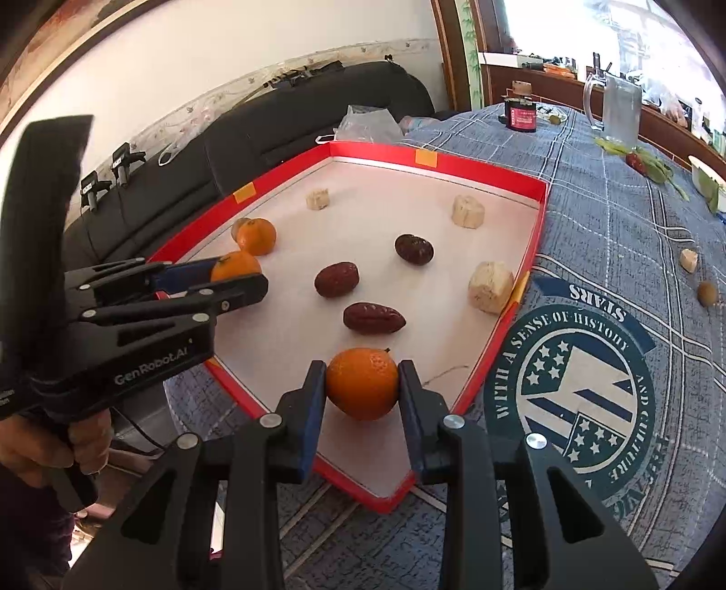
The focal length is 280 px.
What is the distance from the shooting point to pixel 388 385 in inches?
4.08

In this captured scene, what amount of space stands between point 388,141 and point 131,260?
0.737 m

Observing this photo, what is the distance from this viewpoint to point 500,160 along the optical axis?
27.7 cm

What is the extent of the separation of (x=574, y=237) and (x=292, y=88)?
112.8cm

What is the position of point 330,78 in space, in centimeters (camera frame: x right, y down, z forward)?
(-12.0, -91.8, 88.8)

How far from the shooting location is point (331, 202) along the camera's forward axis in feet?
0.817

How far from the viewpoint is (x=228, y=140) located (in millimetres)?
807

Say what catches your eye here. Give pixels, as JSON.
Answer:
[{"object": "pale chunk", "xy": [688, 261]}, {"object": "small brown fruit", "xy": [707, 292]}]

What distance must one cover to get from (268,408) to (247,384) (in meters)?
0.022

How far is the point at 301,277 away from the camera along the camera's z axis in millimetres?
188

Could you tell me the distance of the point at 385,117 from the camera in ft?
2.360

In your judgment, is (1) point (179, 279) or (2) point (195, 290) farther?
(1) point (179, 279)

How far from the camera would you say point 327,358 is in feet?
0.477

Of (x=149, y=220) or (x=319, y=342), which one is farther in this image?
(x=149, y=220)

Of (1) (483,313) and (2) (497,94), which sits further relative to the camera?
(2) (497,94)

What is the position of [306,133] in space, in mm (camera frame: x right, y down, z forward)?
(-203, -629, 913)

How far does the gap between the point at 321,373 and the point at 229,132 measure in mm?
1041

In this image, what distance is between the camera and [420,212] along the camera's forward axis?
0.218 meters
